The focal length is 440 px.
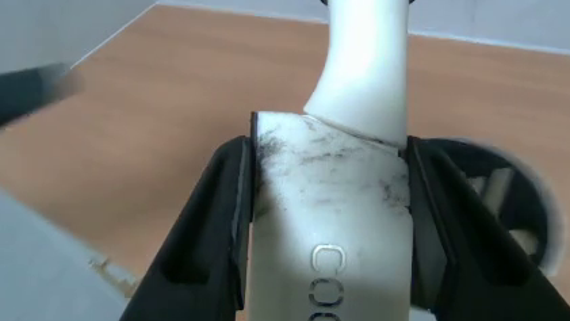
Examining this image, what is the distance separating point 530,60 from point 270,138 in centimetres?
69.8

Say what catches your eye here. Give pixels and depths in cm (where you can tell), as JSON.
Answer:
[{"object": "knife", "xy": [359, 29], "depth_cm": 13.7}, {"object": "holder", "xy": [501, 202]}]

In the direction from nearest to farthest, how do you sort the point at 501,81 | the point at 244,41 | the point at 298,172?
the point at 298,172
the point at 501,81
the point at 244,41

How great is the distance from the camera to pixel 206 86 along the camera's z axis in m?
0.905

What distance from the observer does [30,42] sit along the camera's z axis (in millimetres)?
903

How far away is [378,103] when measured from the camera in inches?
5.31

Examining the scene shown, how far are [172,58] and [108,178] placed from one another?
0.375m

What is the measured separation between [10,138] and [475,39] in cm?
94.6

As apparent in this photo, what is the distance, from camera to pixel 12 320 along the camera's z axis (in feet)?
3.359

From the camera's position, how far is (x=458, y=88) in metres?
0.698

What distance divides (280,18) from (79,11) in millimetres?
435

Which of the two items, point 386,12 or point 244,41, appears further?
point 244,41

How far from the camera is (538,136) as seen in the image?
1.953 ft

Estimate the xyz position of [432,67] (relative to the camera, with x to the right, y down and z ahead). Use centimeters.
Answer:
(25.5, -16.1, 75.1)

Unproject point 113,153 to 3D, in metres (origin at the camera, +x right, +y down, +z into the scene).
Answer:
(-0.316, -0.012, 0.817)

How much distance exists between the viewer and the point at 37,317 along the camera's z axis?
1.069 m

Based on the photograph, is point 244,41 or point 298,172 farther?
point 244,41

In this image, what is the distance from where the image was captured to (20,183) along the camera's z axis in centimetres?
82.7
